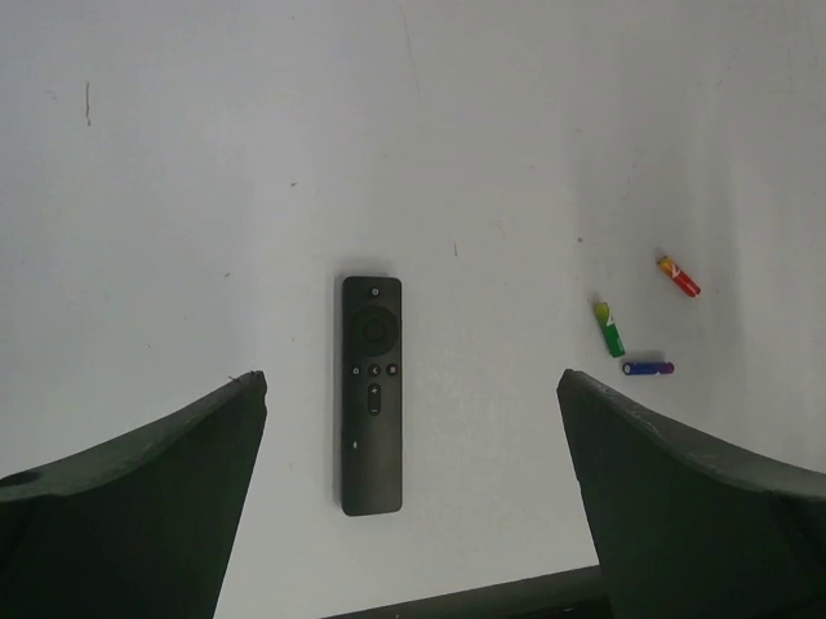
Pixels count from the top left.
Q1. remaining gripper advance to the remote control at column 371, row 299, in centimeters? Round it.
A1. 13 centimeters

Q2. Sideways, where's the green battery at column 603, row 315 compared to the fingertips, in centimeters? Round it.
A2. 14 centimeters to the right

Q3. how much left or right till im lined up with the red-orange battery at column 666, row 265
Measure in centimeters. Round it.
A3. 20 centimeters to the right

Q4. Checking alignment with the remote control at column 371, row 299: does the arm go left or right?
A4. left

